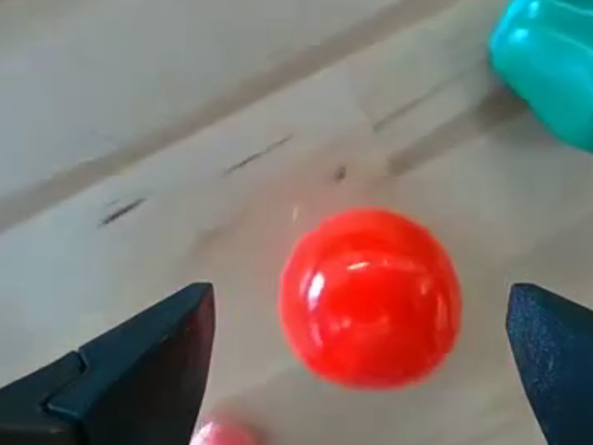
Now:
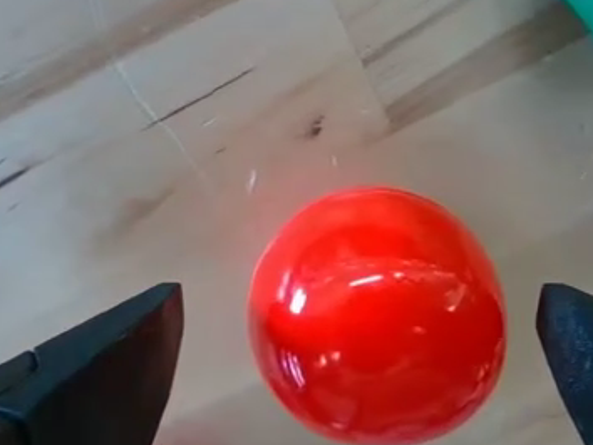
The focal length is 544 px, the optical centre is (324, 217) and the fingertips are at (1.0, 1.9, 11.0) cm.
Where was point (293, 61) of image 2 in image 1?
[325, 128]
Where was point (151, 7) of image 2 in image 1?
[227, 93]
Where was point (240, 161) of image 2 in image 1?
[286, 199]
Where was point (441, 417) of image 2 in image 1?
[415, 369]
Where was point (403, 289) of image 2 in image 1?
[387, 273]
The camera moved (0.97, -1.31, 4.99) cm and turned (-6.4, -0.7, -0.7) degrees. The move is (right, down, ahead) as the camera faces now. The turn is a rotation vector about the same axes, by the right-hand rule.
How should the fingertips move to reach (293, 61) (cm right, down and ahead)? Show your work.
Match in image 1: (325, 128)
Lens distortion: small
Corrected for the turn = (325, 128) rotated by (6.4, 0.7, 0.7) degrees = (333, 64)
Parallax in x = 333 − 293 = 40 px
Pixels from centre = 333 − 324 = 9 px
Depth = (focal length × move right − pixels from centre × move ahead) ÷ parallax = (544 × 0.97 − 9 × 4.99) ÷ 40 = (527.68 − 44.91) ÷ 40 = 482.77 ÷ 40 = 12.1 cm
Right of the camera = (x − centre x) × depth ÷ focal length = (293 − 324) × 12.1 ÷ 544 = -0.7 cm
Down from the camera = (y − centre y) × depth ÷ focal length = (61 − 217) × 12.1 ÷ 544 = -3.5 cm
Offset = (right, down, depth) − fingertips = (-0.7, -3.5, 12.1) − (1.0, 1.9, 11.0) = (-1.7, -5.4, 1.1) cm
Would the fingertips close on that exact spot? no
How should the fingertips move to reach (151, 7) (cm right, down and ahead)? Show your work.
Match in image 1: (227, 93)
Lens distortion: small
Corrected for the turn = (227, 93) rotated by (6.4, 0.7, 0.7) degrees = (233, 26)
Parallax in x = 233 − 151 = 82 px
Pixels from centre = 233 − 324 = -91 px
Depth = (focal length × move right − pixels from centre × move ahead) ÷ parallax = (544 × 0.97 − (-91) × 4.99) ÷ 82 = (527.68 − (-454.09)) ÷ 82 = 981.77 ÷ 82 = 12.0 cm
Right of the camera = (x − centre x) × depth ÷ focal length = (151 − 324) × 12.0 ÷ 544 = -3.8 cm
Down from the camera = (y − centre y) × depth ÷ focal length = (7 − 217) × 12.0 ÷ 544 = -4.6 cm
Offset = (right, down, depth) − fingertips = (-3.8, -4.6, 12.0) − (1.0, 1.9, 11.0) = (-4.8, -6.5, 1.0) cm
Would the fingertips close on that exact spot? no
